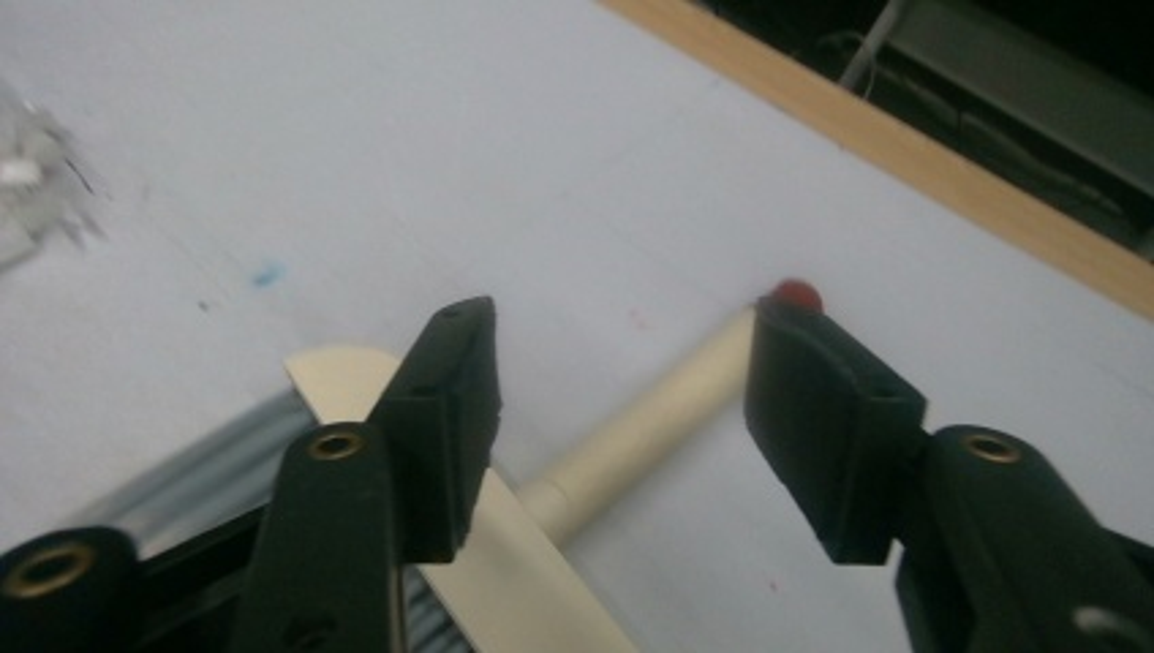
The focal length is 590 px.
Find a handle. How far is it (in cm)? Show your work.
Pixel: (654, 420)
Edge pixels: (635, 402), (676, 450)
Span in the image = √((676 − 635)² + (450 − 402)²) = 63 px
Physical span ≈ 2.2 cm
Distance from the camera = focal length × physical span / span in the image = 590 × 2.2 / 63 = 20.6 cm
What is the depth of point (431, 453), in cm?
7.4
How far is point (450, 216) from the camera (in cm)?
24.8
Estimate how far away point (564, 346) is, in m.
0.223
